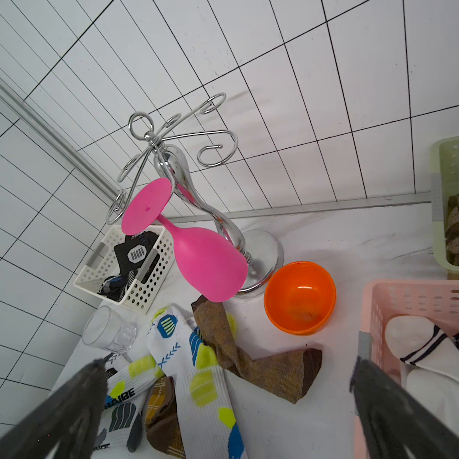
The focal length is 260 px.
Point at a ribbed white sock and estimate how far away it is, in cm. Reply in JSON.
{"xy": [185, 357], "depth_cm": 47.6}
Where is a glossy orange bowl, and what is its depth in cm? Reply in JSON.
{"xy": [300, 297], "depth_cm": 43.3}
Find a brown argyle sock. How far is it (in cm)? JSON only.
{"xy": [162, 424], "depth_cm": 40.4}
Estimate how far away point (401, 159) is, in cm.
43.4
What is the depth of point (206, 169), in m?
0.633
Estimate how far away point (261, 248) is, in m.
0.540
